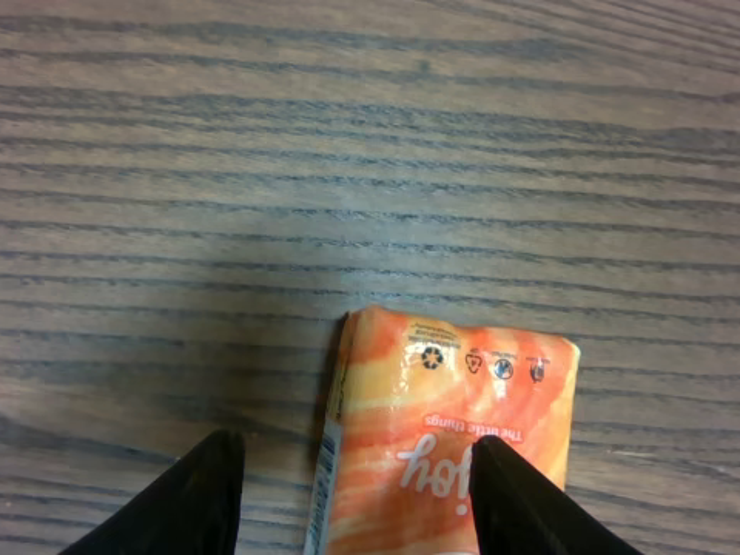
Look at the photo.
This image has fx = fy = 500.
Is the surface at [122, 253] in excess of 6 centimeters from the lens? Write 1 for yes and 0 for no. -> 1
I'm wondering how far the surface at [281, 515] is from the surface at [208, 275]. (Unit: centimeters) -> 6.3
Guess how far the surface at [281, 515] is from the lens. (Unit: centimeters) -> 12.4
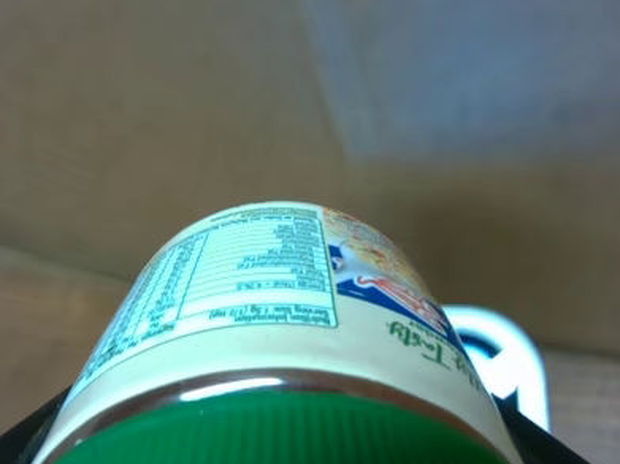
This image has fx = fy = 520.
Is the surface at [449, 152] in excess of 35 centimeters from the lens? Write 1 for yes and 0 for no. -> 0
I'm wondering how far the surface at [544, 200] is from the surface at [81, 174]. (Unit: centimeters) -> 23.3
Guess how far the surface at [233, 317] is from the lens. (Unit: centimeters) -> 7.0
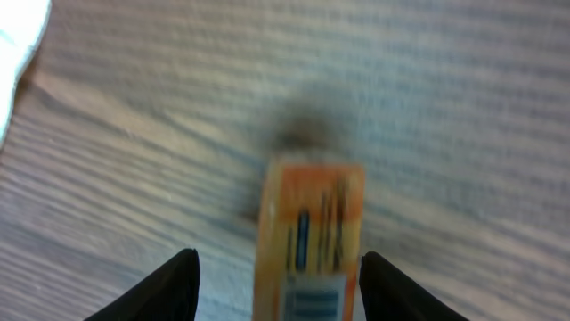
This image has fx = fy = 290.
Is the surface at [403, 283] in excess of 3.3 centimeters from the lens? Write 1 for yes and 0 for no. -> 1
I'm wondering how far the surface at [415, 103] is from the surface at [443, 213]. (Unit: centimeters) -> 4.6
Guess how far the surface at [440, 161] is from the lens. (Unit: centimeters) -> 11.6
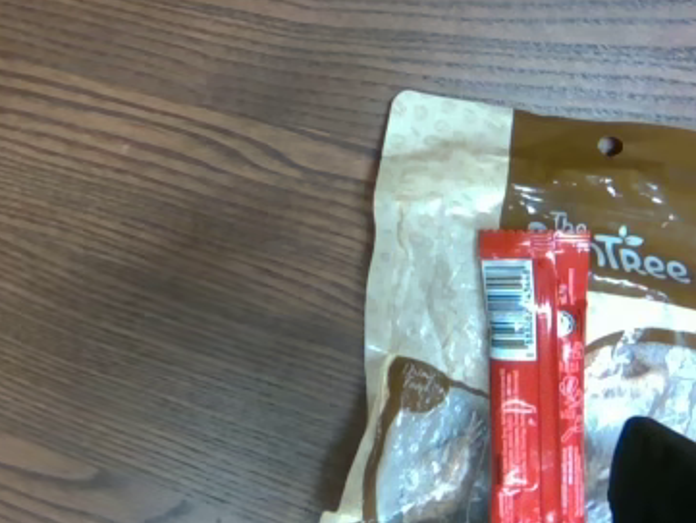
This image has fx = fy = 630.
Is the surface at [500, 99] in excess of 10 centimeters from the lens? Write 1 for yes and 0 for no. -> 1
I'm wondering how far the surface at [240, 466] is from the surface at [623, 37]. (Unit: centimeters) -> 22.2
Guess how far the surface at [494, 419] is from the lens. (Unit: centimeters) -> 21.9
